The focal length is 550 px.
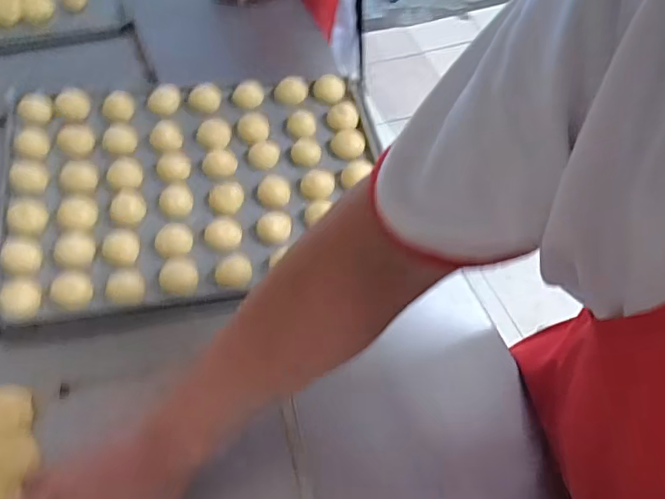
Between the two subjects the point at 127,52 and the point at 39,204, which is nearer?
the point at 39,204

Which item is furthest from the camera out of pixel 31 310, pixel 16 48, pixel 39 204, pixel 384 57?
pixel 384 57

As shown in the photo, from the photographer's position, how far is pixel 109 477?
0.385 metres

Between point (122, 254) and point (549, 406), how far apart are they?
46.8cm

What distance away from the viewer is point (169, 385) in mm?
505

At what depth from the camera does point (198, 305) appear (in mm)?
570

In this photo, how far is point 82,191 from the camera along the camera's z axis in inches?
24.71

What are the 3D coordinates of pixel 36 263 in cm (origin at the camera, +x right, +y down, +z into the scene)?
(-31.6, 1.4, 57.2)

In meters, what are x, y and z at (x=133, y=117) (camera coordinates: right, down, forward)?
(-0.262, -0.174, 0.714)

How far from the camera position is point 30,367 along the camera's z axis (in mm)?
615

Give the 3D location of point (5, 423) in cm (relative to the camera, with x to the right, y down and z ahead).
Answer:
(-29.3, 15.6, 47.6)

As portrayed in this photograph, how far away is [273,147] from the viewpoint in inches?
27.14

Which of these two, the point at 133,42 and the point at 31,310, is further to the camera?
the point at 133,42

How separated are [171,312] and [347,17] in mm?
725

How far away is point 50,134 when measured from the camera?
2.195 feet

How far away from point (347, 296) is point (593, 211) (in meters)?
0.160

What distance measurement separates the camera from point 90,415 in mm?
497

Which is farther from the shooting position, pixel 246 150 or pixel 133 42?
pixel 133 42

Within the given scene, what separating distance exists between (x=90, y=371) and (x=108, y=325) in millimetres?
125

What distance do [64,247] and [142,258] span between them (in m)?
0.081

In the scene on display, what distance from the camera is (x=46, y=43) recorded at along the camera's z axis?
2.592 feet

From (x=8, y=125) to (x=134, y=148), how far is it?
159 millimetres

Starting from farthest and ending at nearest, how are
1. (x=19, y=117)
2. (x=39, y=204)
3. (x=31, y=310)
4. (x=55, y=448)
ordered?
(x=19, y=117)
(x=39, y=204)
(x=31, y=310)
(x=55, y=448)
